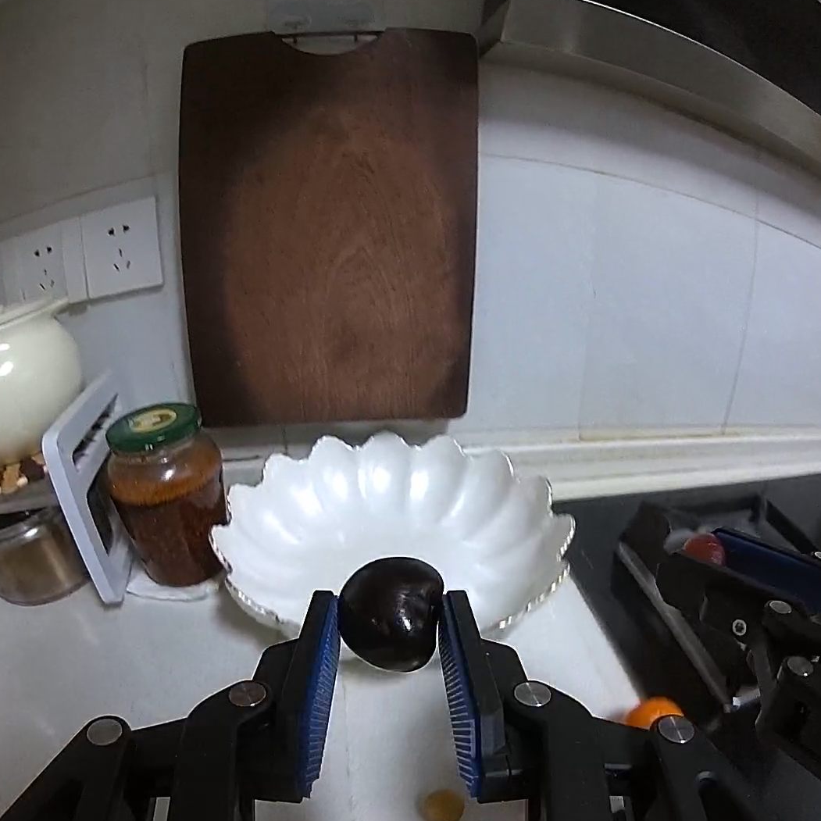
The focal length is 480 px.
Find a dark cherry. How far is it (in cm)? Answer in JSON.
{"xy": [391, 601], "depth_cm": 11.3}
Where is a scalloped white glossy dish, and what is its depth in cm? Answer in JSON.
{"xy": [326, 512], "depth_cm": 46.4}
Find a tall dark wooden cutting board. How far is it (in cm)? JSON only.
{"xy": [326, 174], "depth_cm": 35.2}
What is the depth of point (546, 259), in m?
0.434
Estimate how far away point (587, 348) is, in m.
0.489
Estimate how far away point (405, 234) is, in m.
0.385
